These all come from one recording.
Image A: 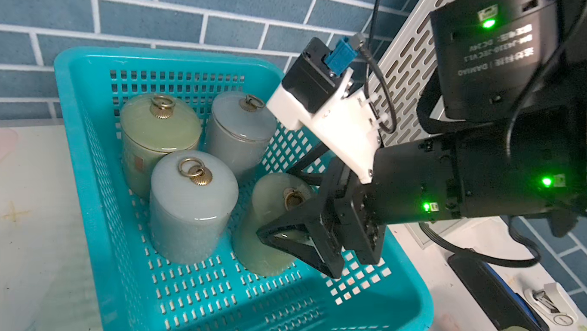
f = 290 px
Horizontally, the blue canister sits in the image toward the left.
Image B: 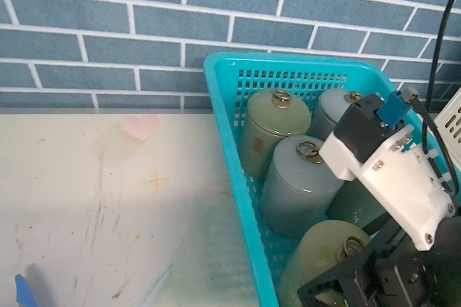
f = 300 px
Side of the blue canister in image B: right.
